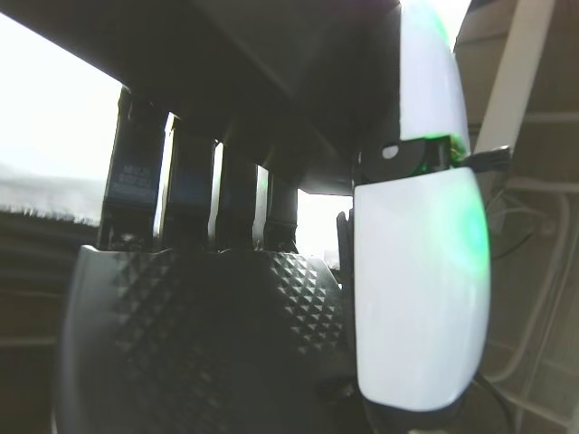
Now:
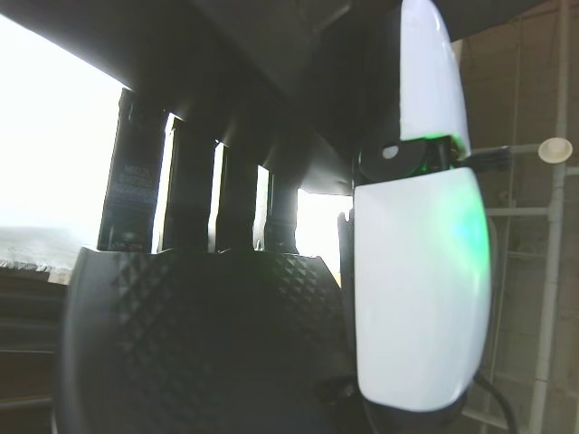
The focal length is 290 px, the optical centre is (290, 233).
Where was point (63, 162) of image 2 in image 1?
[96, 110]
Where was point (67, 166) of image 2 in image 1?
[99, 115]
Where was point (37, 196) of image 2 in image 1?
[71, 146]
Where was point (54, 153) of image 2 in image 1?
[86, 100]
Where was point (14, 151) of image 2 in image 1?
[45, 98]
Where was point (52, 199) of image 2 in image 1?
[86, 150]
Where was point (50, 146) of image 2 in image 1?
[81, 93]
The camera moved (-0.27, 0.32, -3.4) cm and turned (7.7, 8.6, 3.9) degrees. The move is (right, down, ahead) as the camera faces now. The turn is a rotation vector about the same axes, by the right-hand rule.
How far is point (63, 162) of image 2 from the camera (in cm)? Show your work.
Match in image 1: (96, 110)
Lens distortion: too large to triangulate
Depth by eye ≈ 29.9 cm
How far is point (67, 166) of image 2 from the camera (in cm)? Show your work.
Match in image 1: (99, 115)
Lens distortion: too large to triangulate
Depth by eye ≈ 30.2 cm
